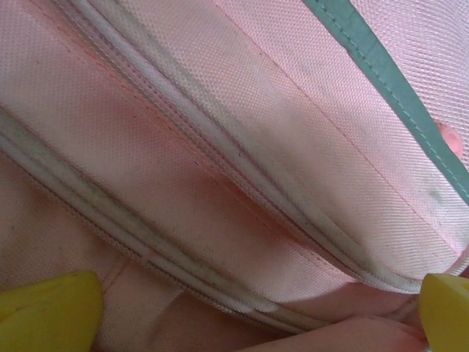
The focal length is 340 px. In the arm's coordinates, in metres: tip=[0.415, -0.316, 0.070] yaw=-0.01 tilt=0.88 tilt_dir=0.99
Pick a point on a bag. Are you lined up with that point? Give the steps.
Bag: pixel (213, 216)
Spot straight below the gripper: (239, 286)
Gap right in the image ≈ -0.009 m
Gap up in the image ≈ 0.020 m
Image right, in the arm's axes = (cos(yaw), sin(yaw)) = (cos(-0.01), sin(-0.01)) = (1.000, -0.010)
Image up, in the arm's axes = (-sin(yaw), cos(yaw)) = (0.010, 1.000)
Move = gap right × image right + gap up × image up = -0.009 × (1.000, -0.010) + 0.020 × (0.010, 1.000) = (-0.009, 0.020) m
New position = tip + move = (0.415, -0.316) + (-0.009, 0.020) = (0.406, -0.296) m
Distance to move = √((-0.009)² + 0.020²) = 0.022 m
Lined up (within 0.02 m)? 0.022 ≥ 0.02, so no
